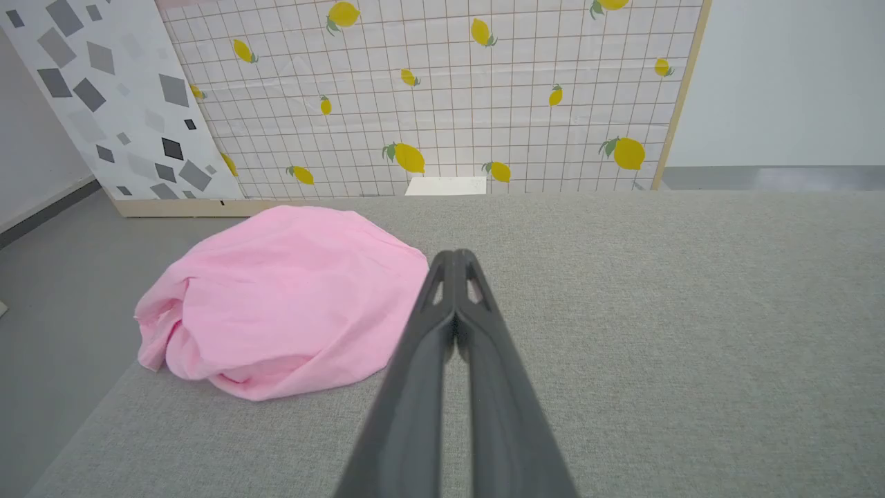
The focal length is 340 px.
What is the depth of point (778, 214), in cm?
36.3
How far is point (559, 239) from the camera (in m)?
0.357
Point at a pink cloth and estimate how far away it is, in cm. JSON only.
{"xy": [272, 315], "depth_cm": 25.1}
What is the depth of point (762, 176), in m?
1.026
